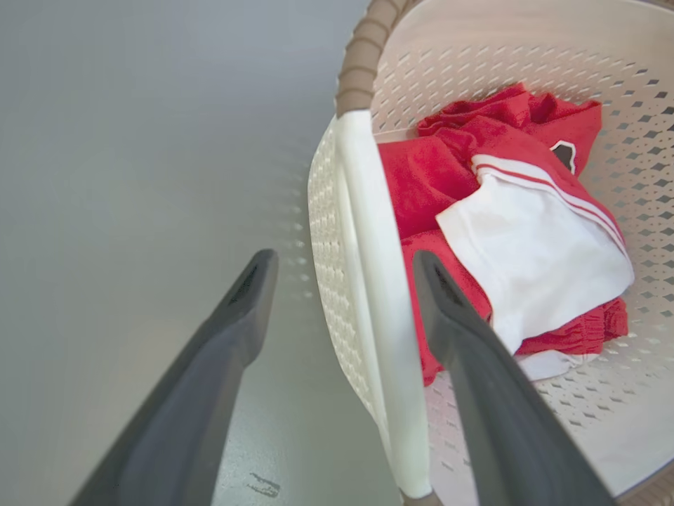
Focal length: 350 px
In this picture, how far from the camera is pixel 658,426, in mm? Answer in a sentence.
The distance between the lens and pixel 658,426 is 174 millimetres.
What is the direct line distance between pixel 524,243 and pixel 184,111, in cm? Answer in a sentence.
From pixel 524,243 to pixel 184,111 it is 22.1 centimetres.
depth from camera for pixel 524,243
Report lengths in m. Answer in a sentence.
Pixel 524,243 has a depth from the camera of 0.183 metres.
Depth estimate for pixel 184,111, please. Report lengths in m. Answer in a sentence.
From the lens, pixel 184,111 is about 0.217 metres away.
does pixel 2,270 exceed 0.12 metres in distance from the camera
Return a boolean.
True
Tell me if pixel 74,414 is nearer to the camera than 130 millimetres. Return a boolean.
False
